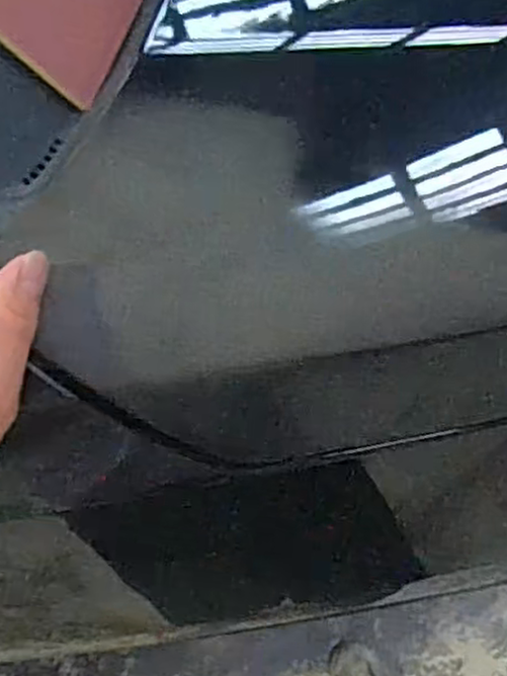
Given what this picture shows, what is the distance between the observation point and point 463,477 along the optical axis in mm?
896

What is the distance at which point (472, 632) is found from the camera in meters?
1.36

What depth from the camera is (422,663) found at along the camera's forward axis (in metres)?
1.33

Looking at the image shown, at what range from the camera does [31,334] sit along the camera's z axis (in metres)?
0.29

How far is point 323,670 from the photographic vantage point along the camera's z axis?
1.31 metres

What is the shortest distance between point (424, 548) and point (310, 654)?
1.732 feet

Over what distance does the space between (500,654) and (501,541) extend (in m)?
0.61

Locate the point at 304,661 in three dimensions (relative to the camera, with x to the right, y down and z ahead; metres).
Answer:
(0.096, 0.601, 1.309)

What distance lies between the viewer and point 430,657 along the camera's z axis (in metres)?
1.33

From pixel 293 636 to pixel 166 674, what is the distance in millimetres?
241

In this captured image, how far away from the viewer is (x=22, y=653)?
4.127 ft

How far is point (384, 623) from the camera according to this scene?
133.4 centimetres

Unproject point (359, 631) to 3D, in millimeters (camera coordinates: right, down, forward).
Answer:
(202, 554, 1325)

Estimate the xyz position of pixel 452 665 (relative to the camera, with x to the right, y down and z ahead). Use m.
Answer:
(0.382, 0.626, 1.336)

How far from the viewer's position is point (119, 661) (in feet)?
4.22
